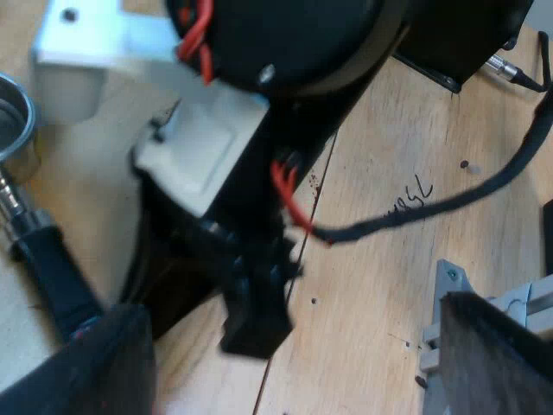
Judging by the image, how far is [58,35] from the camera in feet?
0.576

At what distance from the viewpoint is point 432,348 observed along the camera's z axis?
34.2 centimetres

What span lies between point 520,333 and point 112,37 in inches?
6.11

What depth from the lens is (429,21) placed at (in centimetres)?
42.2

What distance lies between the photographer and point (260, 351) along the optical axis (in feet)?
0.628

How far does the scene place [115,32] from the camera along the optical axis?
0.592 ft

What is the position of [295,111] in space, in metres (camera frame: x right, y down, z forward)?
(0.005, -0.041, 0.200)

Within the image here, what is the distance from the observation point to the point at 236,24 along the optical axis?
0.155 meters

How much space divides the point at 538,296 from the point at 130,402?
0.228 metres

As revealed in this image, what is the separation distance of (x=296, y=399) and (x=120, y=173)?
0.163m

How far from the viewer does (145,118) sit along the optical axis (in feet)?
1.086

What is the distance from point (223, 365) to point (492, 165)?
0.300 meters

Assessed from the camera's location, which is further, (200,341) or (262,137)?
(200,341)

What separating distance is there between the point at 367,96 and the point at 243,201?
0.816 feet

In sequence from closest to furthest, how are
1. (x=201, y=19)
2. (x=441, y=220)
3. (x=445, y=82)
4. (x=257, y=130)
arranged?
(x=201, y=19)
(x=257, y=130)
(x=441, y=220)
(x=445, y=82)

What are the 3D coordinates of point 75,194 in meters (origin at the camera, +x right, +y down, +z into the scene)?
(-0.115, -0.015, 0.291)

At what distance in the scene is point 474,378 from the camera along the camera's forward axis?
0.334 ft

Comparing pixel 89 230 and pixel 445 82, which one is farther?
pixel 445 82

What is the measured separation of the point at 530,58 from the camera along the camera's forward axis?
563mm

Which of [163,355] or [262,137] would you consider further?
[163,355]

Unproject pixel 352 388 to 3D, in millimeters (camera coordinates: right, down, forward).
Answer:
(40, 98, 307)

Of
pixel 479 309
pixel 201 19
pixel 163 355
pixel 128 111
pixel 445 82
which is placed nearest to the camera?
pixel 479 309

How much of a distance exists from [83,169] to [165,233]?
105 mm
